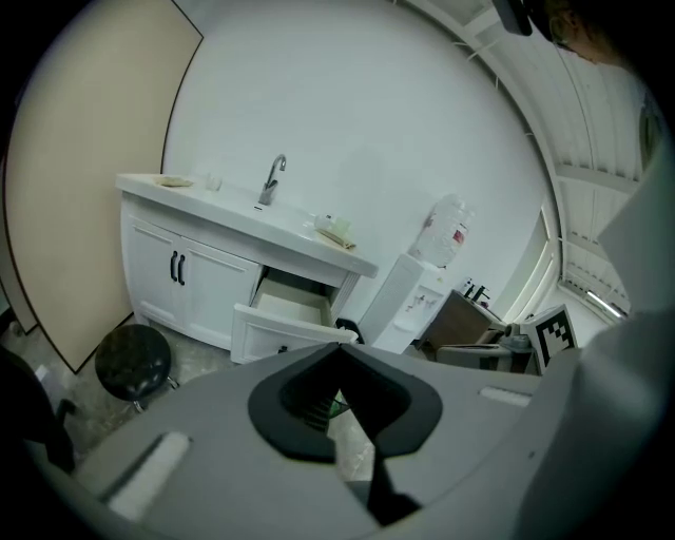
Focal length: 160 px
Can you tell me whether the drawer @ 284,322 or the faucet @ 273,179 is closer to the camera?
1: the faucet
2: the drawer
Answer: 2
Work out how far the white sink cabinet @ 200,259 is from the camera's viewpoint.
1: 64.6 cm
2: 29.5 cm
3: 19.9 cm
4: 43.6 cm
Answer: 4
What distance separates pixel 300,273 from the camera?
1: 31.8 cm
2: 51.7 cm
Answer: 2
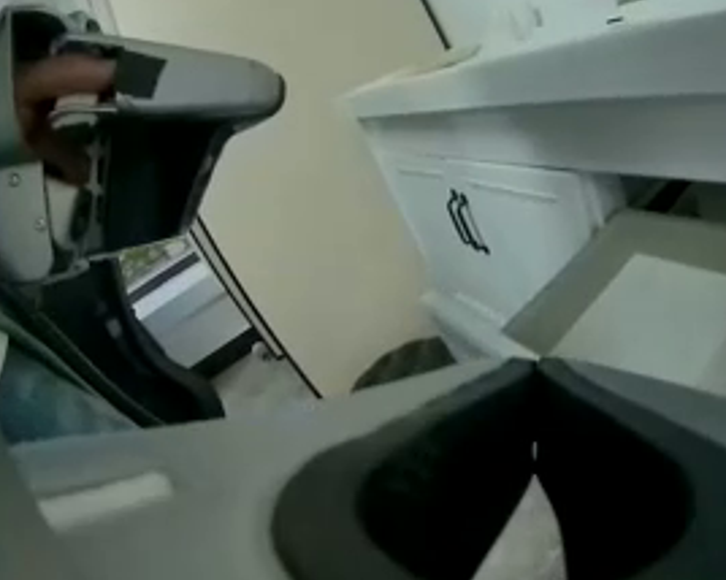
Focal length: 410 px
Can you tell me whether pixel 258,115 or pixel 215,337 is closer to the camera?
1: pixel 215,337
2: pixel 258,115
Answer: 2
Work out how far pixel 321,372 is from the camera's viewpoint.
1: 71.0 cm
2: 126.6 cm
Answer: 2
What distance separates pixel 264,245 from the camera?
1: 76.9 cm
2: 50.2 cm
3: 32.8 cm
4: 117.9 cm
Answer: 4
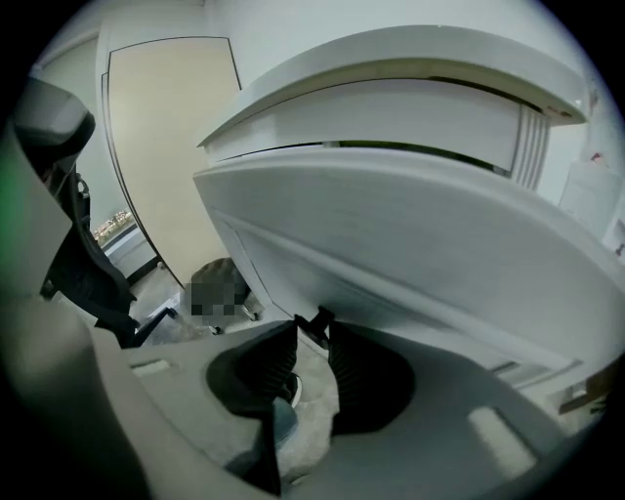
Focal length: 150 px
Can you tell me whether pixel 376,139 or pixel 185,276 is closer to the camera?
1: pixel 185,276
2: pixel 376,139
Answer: 2
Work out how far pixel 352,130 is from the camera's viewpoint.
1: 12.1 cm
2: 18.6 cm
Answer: 2
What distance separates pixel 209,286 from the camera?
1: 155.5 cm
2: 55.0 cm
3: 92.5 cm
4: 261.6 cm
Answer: 2
